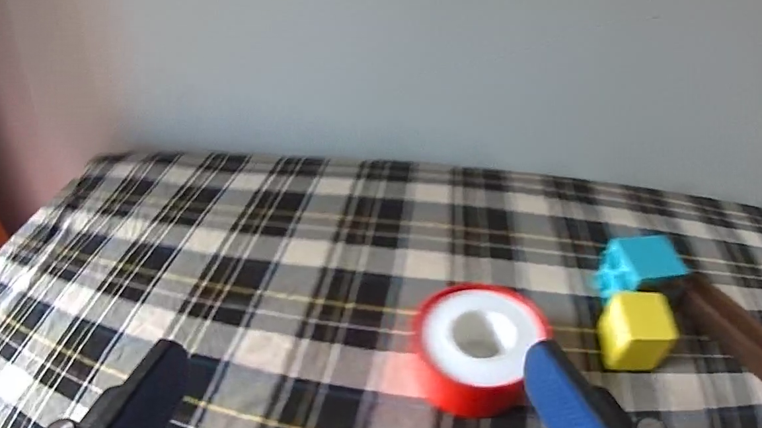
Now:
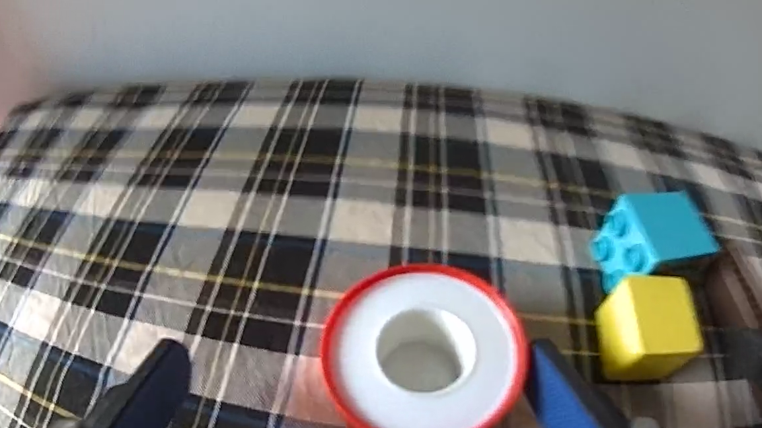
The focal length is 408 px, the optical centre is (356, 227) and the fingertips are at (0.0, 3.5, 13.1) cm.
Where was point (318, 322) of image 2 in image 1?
[400, 330]
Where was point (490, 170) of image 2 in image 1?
[517, 230]
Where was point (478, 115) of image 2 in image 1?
[508, 191]
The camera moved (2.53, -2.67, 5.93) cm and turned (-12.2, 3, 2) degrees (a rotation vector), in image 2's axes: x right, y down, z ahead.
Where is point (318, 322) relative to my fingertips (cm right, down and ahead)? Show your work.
In image 1: (400, 330)
Lens distortion: small
Corrected for the turn = (400, 330) rotated by (12.2, -3, -2) degrees = (379, 240)
Shift in y = 240 − 322 = -82 px
Pixels from centre = 240 − 227 = 13 px
Depth = (focal length × move down − pixels from centre × move ahead) / shift = (408 × (-2.67) − 13 × 5.93) / (-82) = (-1089.36 − 77.09) / (-82) = -1166.45 / (-82) = 14.2 cm
Right of the camera = (x − centre x) × depth / focal length = (318 − 356) × 14.2 / 408 = -1.3 cm
Down from the camera = (y − centre y) × depth / focal length = (322 − 227) × 14.2 / 408 = 3.3 cm
Offset = (right, down, depth) − fingertips = (-1.3, 3.3, 14.2) − (0.0, 3.5, 13.1) = (-1.3, -0.2, 1.1) cm
Between the fingers? maybe
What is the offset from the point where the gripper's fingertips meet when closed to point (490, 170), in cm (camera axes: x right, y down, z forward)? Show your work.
In image 1: (517, 230)
Lens distortion: too large to triangulate
Depth by eye ≈ 18.8 cm
Right of the camera ≈ 6.4 cm
Down from the camera ≈ -2.8 cm
Offset = (right, down, depth) − fingertips = (6.4, -2.8, 18.8) − (0.0, 3.5, 13.1) = (6.4, -6.3, 5.7) cm
Between the fingers? no
